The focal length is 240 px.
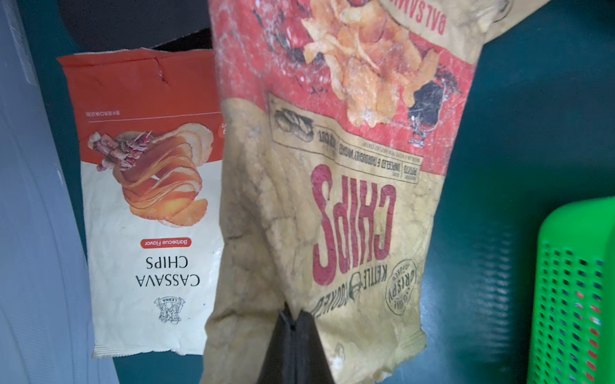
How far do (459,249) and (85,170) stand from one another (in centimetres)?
37.2

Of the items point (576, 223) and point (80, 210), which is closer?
point (576, 223)

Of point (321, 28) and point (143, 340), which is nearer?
point (321, 28)

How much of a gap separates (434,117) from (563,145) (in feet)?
0.491

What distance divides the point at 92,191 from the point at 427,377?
14.80 inches

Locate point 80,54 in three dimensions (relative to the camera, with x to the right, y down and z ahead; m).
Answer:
(-0.216, -0.122, 0.215)

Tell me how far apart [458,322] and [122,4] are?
1.399 feet

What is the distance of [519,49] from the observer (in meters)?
0.218

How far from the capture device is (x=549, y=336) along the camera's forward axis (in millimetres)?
203

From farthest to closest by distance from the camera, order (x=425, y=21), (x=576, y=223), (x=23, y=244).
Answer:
(x=23, y=244) → (x=576, y=223) → (x=425, y=21)

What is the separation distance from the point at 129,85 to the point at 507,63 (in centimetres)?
34.7

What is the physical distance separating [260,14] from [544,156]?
0.884 ft

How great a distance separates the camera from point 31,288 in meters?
0.217

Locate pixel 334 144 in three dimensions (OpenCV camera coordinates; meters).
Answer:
(0.014, -0.024, 0.130)

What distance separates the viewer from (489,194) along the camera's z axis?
228mm

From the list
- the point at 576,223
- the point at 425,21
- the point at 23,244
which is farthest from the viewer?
the point at 23,244

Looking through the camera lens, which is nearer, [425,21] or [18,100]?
[425,21]

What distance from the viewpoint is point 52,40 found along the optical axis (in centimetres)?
22.5

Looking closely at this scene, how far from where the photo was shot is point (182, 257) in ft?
0.736

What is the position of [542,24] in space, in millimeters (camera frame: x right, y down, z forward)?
(205, -137, 216)

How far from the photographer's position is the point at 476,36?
0.627 ft

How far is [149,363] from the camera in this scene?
0.815 feet

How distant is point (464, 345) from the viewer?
23.8cm
